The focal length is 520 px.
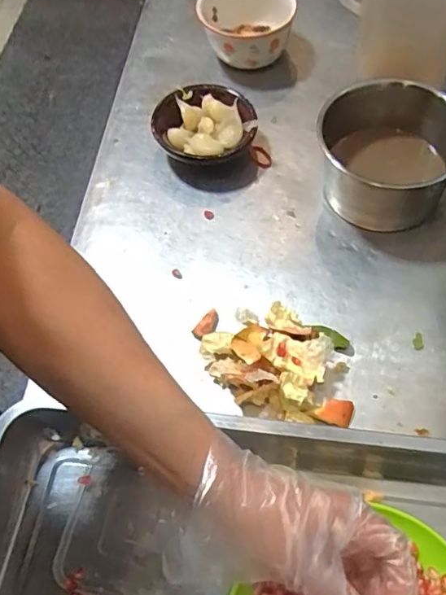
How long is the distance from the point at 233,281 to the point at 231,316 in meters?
0.043

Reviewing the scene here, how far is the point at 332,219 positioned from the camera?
60.0 cm

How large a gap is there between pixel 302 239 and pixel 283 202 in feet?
0.185

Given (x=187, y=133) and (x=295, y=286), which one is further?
(x=187, y=133)

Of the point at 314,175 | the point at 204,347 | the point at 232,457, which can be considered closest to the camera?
the point at 232,457

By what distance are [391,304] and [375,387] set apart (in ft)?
0.315

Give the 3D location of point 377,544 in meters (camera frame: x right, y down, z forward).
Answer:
(0.096, 0.154, 0.305)

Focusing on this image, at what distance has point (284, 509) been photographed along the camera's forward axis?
0.965 ft

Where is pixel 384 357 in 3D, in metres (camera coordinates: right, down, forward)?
(0.159, 0.060, 0.495)

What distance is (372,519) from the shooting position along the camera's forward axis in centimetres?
30.9

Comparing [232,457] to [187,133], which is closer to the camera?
[232,457]

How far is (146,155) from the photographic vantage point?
0.665 m

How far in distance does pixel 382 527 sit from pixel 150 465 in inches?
5.91

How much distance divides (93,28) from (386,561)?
2239 mm

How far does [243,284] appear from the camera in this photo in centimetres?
55.9

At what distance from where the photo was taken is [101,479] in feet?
1.483

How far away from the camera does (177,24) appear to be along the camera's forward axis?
2.577 feet

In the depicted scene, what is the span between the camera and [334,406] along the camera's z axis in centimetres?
46.3

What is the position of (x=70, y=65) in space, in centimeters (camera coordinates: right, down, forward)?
(-55.2, -84.6, 209.6)

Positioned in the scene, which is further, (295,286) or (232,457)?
(295,286)

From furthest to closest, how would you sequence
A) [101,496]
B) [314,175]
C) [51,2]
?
[51,2] > [314,175] > [101,496]

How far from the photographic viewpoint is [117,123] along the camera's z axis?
69.3cm

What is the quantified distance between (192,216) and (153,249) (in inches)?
2.34
